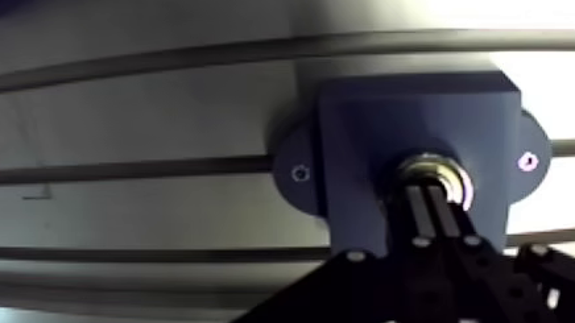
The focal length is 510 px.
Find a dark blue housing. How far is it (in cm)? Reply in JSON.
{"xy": [417, 123], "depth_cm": 18.1}
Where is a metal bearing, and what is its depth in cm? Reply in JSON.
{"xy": [456, 179], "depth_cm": 18.2}
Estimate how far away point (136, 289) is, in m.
0.254
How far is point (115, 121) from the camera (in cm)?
20.9
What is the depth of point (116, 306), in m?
0.250
